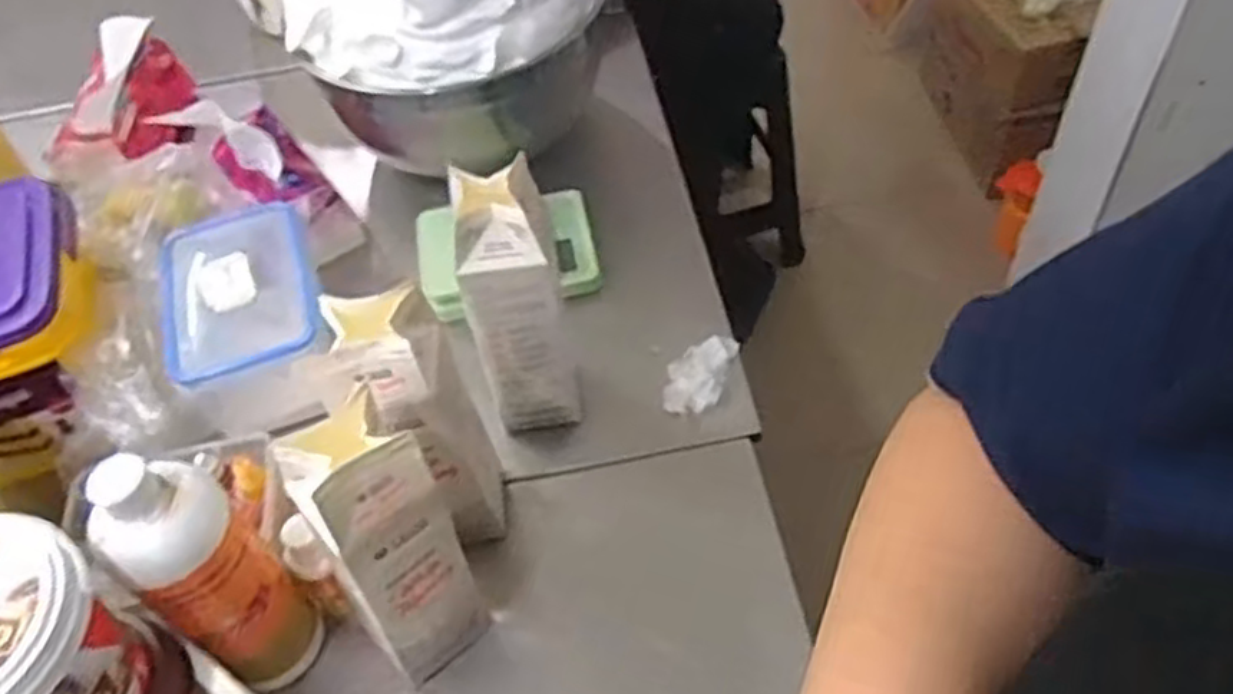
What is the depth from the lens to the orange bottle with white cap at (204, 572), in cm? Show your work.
Edges: (99, 461), (307, 670)
Physical span across the view ≈ 20.1 cm
Span in pixels = √((307 − 99)² + (670 − 461)²) = 295 px
Focal length ≈ 960 px
Distance = focal length × physical span ÷ span in pixels = 960 × 20.1 ÷ 295 = 65.4 cm
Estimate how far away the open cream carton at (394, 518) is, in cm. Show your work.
Edges: (325, 418), (461, 653)
Physical span across the view ≈ 18.6 cm
Span in pixels = √((461 − 325)² + (653 − 418)²) = 272 px
Distance = focal length × physical span ÷ span in pixels = 960 × 18.6 ÷ 272 = 65.6 cm
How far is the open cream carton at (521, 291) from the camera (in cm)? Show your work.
Edges: (491, 174), (534, 430)
Physical span across the view ≈ 21.0 cm
Span in pixels = √((534 − 491)² + (430 − 174)²) = 260 px
Distance = focal length × physical span ÷ span in pixels = 960 × 21.0 ÷ 260 = 77.5 cm
